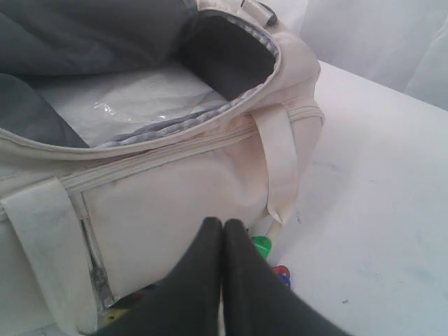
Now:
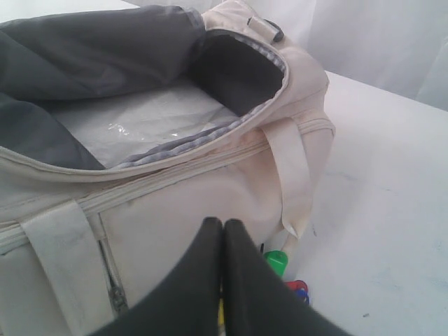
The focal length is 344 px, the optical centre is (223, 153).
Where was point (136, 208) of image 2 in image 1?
[120, 188]
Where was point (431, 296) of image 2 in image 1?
[409, 285]
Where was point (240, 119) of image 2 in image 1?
[230, 103]
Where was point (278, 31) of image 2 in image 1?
[272, 14]
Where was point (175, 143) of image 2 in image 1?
[163, 124]
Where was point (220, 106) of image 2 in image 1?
[209, 90]
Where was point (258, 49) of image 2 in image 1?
[251, 32]
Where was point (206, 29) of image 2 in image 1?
[199, 8]
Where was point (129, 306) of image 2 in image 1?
[112, 290]
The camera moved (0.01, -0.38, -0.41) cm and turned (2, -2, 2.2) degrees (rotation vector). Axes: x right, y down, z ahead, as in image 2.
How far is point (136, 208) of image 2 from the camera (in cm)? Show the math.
In image 1: (120, 188)
Lens distortion: small
Corrected for the turn = (120, 188) rotated by (-2, 2, -2.2) degrees = (134, 203)
Shift in y = 203 − 208 = -5 px, too small to triangulate
Depth ≈ 30.0 cm
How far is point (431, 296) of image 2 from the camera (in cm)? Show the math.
In image 1: (409, 285)
Lens distortion: small
Corrected for the turn = (409, 285) rotated by (-2, 2, -2.2) degrees = (433, 294)
Shift in x = 433 − 431 = 2 px, too small to triangulate
Depth ≈ 38.1 cm
